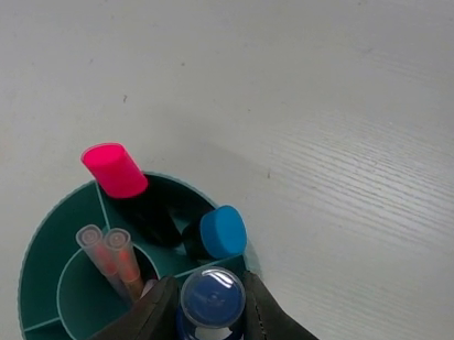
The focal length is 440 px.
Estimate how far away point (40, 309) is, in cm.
28.6
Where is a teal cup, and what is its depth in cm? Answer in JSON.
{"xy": [36, 282], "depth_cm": 28.4}
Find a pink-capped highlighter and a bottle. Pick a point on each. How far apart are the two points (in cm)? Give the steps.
Pink-capped highlighter: at (115, 171), depth ~ 23.8 cm
Bottle: at (208, 338), depth ~ 13.0 cm
Difference in the image plane ~ 8.5 cm
Depth difference = 23.8 - 13.0 = 10.8 cm
Distance = sqrt(difference in the image plane**2 + depth difference**2) = sqrt(8.5**2 + 10.8**2) = 13.7 cm
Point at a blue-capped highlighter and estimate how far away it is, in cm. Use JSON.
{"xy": [224, 231], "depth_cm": 21.9}
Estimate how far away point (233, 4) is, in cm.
36.7
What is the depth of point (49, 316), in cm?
29.3
